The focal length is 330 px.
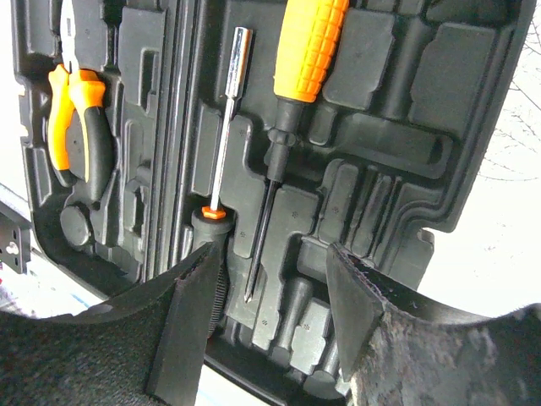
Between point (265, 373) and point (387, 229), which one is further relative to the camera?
point (265, 373)

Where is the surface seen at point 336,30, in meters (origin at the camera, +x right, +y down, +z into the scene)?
(0.027, -0.076, 0.141)

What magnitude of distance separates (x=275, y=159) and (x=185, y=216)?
0.074 m

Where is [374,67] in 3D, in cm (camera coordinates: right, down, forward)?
(4.2, -5.8, 13.8)

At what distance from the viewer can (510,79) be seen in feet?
0.368

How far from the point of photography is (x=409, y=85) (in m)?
0.138

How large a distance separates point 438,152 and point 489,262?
6.1 centimetres

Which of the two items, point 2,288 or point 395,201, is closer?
point 395,201

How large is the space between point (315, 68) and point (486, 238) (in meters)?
0.114

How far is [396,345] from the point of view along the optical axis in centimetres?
6.4

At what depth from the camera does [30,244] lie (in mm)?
358

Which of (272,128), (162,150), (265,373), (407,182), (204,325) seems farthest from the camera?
(265,373)

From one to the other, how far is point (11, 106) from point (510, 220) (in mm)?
403

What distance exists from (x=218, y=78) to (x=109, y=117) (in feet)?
0.343

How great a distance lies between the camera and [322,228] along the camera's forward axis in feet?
0.552

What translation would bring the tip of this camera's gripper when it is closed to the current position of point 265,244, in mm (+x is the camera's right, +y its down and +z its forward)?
(-4, 3, 37)

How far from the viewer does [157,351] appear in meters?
0.073

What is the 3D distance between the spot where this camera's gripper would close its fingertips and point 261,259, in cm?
4.3

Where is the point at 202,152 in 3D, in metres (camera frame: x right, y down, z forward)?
(-0.041, -0.031, 0.190)

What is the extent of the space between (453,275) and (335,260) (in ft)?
0.271

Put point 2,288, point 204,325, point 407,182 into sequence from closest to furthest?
point 204,325 < point 407,182 < point 2,288

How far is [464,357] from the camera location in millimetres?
47

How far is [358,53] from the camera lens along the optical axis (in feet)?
0.457

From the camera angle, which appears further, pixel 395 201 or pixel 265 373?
pixel 265 373

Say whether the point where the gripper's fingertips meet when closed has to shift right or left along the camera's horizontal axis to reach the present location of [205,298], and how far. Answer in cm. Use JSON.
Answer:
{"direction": "left", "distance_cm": 2.4}

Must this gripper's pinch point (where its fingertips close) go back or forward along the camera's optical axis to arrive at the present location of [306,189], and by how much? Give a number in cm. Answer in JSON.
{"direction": "forward", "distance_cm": 1.9}

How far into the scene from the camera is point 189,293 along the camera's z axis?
0.324 feet
